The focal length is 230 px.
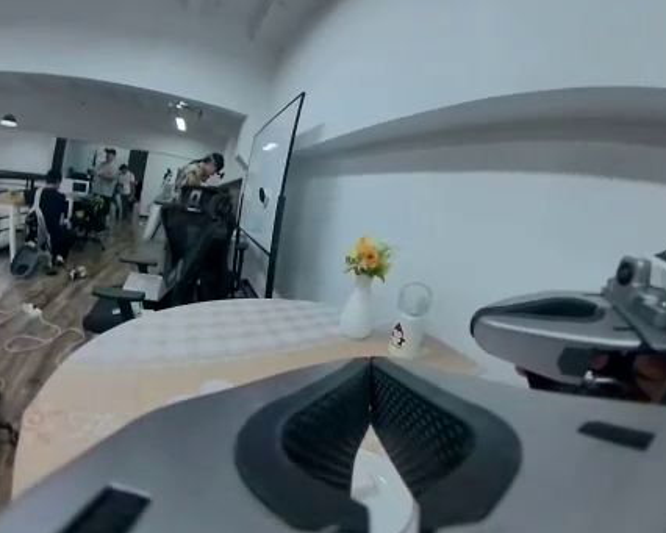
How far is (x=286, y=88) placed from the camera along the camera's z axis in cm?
189.5

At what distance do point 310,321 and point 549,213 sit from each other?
0.773 meters

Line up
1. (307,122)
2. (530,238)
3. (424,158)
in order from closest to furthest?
(530,238), (424,158), (307,122)

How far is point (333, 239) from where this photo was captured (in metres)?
1.323

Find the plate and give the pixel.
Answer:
(388,508)

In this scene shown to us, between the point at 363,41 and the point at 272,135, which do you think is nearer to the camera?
the point at 363,41

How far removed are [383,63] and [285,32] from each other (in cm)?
234.9

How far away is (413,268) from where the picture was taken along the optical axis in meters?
0.851

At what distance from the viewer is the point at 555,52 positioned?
26.3cm

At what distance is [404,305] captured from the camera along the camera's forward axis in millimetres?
602

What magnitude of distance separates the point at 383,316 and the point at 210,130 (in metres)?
4.429

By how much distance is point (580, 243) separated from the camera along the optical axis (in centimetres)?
39.1

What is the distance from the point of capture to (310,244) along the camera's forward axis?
5.140ft

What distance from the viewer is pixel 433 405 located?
6.7 cm

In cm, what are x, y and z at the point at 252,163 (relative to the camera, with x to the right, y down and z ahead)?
(-73.7, -90.0, 195.3)

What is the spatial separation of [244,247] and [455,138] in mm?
1693

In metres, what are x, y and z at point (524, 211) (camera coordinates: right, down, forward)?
(0.523, -0.140, 0.510)
